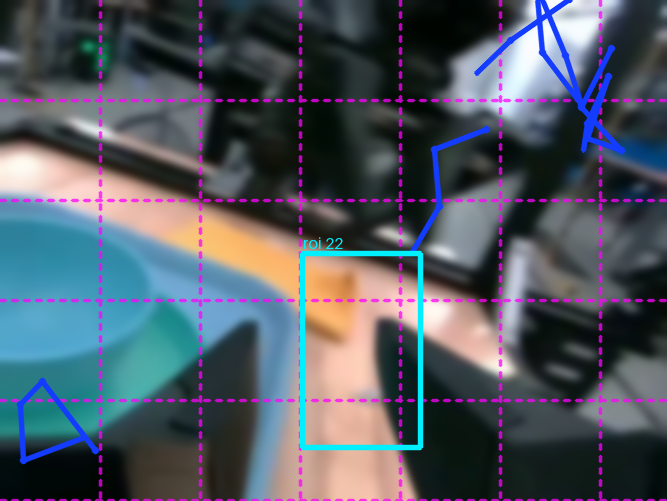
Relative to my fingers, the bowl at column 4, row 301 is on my left.
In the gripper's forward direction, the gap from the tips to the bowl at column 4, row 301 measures 184 millimetres.
